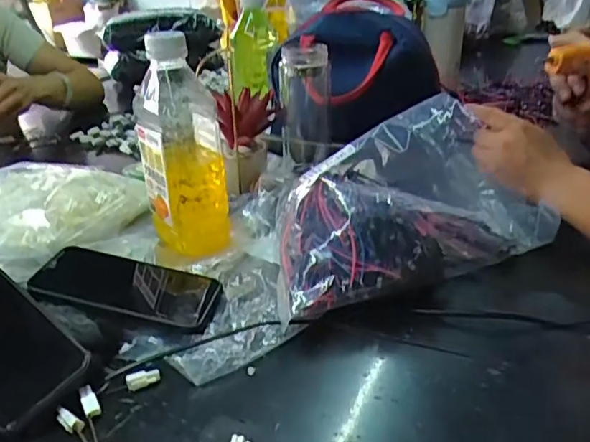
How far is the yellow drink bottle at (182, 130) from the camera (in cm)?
60.8
